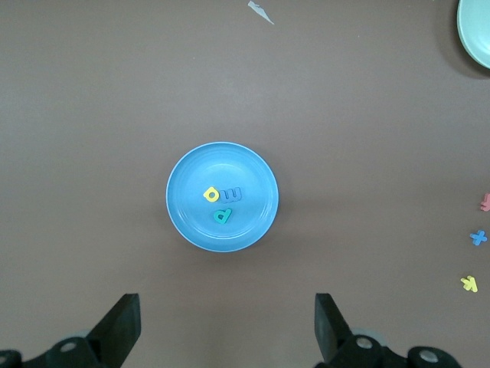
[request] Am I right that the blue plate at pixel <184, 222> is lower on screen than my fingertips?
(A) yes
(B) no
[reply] B
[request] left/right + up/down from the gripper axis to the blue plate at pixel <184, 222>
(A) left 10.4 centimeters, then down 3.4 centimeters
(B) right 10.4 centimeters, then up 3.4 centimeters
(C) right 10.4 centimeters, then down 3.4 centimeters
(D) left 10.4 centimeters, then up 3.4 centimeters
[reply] A
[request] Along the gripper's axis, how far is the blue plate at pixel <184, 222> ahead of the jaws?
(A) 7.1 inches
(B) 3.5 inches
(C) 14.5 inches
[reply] C
